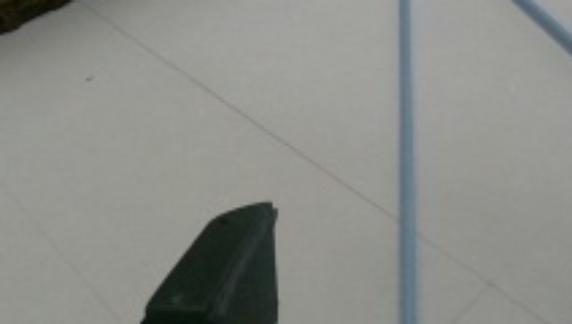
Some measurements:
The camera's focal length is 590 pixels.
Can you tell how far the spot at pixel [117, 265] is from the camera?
21.7 cm
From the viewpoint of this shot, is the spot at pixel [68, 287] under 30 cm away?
yes
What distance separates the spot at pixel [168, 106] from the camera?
27.8 cm
